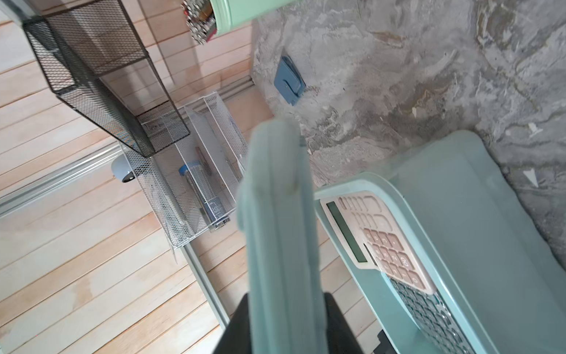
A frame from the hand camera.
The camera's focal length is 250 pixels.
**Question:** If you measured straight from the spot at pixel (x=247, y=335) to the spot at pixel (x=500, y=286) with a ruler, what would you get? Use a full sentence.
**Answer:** Between the spot at pixel (x=247, y=335) and the spot at pixel (x=500, y=286), the distance is 0.263 meters.

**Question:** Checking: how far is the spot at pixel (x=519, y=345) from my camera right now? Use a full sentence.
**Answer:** The z-distance from the camera to the spot at pixel (x=519, y=345) is 0.205 meters.

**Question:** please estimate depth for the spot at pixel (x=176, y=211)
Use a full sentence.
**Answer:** The z-distance from the camera to the spot at pixel (x=176, y=211) is 0.653 meters.

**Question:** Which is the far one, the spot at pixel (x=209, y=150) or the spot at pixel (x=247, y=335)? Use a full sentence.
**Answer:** Between the spot at pixel (x=209, y=150) and the spot at pixel (x=247, y=335), the one lying at greater depth is the spot at pixel (x=209, y=150).

